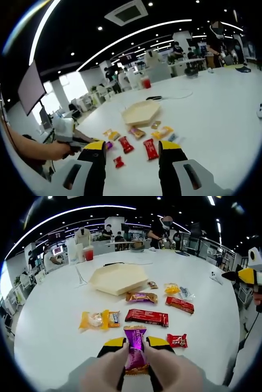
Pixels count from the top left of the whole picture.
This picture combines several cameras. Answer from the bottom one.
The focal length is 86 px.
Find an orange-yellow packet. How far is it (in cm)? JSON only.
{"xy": [99, 319], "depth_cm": 16.7}
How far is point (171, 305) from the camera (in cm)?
22.0
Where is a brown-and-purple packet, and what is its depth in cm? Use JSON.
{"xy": [141, 297], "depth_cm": 22.1}
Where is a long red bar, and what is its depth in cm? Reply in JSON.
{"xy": [146, 316], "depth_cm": 17.9}
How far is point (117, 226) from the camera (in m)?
3.910
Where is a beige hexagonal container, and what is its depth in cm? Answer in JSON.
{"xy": [118, 278], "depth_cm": 32.1}
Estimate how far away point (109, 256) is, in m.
0.705
